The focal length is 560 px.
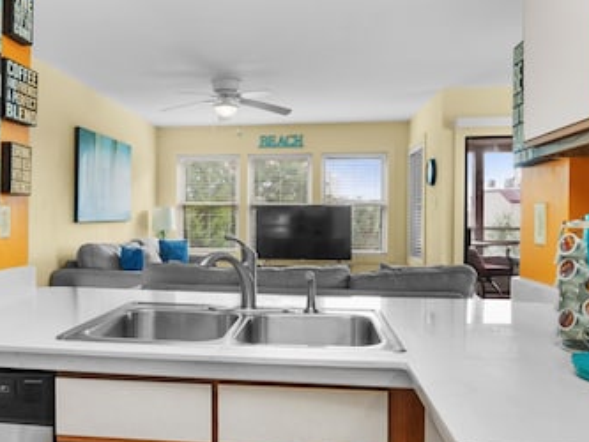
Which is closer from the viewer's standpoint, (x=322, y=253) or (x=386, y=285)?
(x=386, y=285)

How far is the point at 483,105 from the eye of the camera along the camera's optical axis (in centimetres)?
596

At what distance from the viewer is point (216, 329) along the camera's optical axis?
1.88 m

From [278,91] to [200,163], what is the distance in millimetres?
2501

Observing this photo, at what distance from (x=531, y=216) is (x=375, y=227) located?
5630mm

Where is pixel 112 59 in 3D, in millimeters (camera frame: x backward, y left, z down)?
(-4509, 1507, -1331)

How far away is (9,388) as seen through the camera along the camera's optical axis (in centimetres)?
137

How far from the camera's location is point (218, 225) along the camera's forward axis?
787cm

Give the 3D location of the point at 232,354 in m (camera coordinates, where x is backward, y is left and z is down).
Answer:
(-1.32, 0.15, 0.31)

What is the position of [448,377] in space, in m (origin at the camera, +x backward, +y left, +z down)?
(-1.20, -0.31, 0.32)

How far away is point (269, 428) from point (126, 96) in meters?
5.23

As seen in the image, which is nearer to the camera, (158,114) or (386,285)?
(386,285)

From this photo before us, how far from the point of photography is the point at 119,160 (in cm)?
620

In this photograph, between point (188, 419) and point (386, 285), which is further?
point (386, 285)

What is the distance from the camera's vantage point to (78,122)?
534cm

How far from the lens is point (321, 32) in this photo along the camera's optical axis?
13.2ft

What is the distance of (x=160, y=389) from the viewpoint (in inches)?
53.2

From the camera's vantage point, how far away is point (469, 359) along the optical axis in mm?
1353

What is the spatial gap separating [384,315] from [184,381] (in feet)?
2.56

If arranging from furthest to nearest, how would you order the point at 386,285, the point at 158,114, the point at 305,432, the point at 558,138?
the point at 158,114, the point at 386,285, the point at 558,138, the point at 305,432

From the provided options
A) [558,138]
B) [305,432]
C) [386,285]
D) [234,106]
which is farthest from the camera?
[234,106]

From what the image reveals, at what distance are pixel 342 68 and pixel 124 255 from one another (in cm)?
260

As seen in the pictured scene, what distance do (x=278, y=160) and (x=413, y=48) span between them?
353 centimetres
